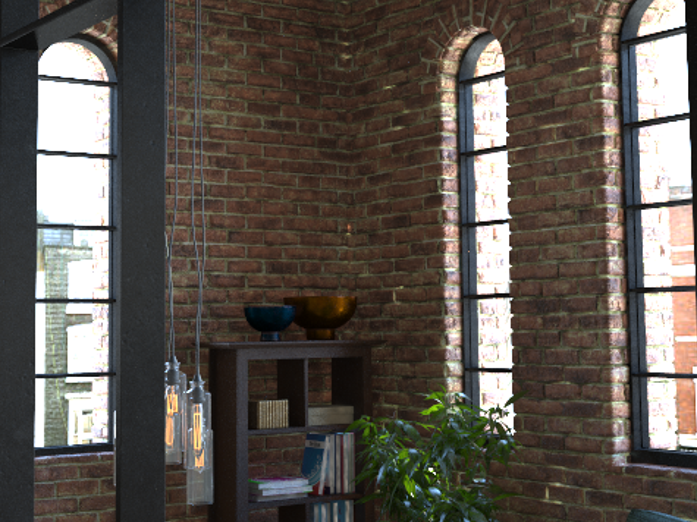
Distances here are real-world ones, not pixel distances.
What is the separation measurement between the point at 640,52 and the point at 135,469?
155 inches

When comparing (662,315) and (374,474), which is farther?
(374,474)

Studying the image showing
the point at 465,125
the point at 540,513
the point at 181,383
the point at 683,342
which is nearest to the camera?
the point at 181,383

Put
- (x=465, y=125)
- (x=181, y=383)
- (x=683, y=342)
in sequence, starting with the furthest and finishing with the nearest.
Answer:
(x=465, y=125)
(x=683, y=342)
(x=181, y=383)

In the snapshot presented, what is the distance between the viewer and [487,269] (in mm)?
5530

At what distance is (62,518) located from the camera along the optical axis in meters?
5.21

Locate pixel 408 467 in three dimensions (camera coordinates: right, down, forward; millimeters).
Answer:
(220, 751, 4768)

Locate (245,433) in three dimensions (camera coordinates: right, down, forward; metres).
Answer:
(-0.42, 0.71, 5.33)

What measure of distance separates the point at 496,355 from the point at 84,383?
174cm

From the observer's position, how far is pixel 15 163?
1600 mm

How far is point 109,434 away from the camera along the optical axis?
5484mm

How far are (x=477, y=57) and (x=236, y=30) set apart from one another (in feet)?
3.59

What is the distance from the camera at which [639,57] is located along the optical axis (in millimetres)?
4880

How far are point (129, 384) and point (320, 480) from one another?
14.4ft

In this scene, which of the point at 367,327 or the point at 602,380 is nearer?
the point at 602,380

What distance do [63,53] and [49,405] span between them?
148cm

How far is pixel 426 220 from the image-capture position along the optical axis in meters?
5.65

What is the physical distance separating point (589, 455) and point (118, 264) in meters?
3.81

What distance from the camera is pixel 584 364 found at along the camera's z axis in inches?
193

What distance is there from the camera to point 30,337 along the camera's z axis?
160 centimetres

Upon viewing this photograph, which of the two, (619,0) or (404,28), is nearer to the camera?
(619,0)

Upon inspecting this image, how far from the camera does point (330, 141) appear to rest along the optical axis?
608cm

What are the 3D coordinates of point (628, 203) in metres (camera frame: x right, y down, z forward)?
(1.05, -0.22, 4.87)
